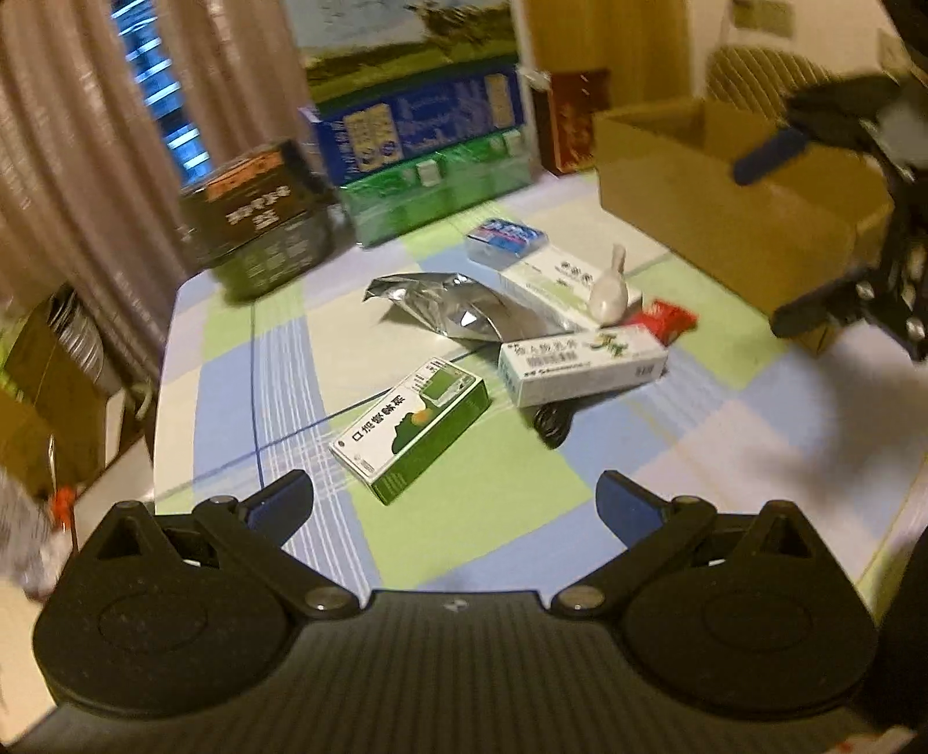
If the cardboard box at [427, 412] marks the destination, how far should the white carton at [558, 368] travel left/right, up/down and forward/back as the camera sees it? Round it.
left 9 centimeters, down 3 centimeters, forward 2 centimeters
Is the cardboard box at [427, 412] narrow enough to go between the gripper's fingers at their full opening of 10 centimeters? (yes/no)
yes
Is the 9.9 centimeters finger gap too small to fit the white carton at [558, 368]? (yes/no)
no
